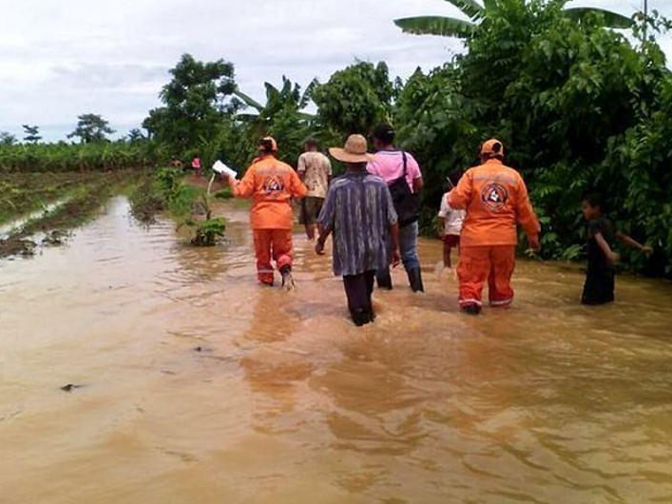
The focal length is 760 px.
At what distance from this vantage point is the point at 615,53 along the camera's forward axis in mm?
10536

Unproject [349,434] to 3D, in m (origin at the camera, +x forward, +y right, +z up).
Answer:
(4.25, 0.07, -1.01)

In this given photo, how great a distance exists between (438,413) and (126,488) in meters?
1.86

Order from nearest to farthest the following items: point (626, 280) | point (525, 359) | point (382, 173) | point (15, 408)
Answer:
point (15, 408) → point (525, 359) → point (382, 173) → point (626, 280)

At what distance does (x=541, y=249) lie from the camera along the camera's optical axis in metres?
11.0

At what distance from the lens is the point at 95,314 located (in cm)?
753

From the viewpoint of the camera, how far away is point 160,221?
60.3 feet

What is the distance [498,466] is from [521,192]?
3.63 m

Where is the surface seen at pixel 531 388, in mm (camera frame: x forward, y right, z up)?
(4953, 1275, -888)

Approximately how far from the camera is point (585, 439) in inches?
160

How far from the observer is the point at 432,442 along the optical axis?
4092mm

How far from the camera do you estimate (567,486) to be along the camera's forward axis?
3517 mm

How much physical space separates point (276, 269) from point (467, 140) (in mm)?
4371

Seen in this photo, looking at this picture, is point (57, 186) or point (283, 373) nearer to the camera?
point (283, 373)

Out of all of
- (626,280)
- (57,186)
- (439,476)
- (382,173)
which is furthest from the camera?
(57,186)

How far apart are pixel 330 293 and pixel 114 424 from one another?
160 inches

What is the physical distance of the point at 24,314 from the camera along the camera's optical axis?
7620 mm

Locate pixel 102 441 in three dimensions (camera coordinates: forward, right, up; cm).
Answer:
(420, -128, -104)

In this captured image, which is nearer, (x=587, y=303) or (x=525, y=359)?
(x=525, y=359)

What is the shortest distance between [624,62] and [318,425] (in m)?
7.81

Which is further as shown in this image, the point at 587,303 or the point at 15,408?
the point at 587,303

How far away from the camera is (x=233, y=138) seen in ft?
102

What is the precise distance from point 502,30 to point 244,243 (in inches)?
219
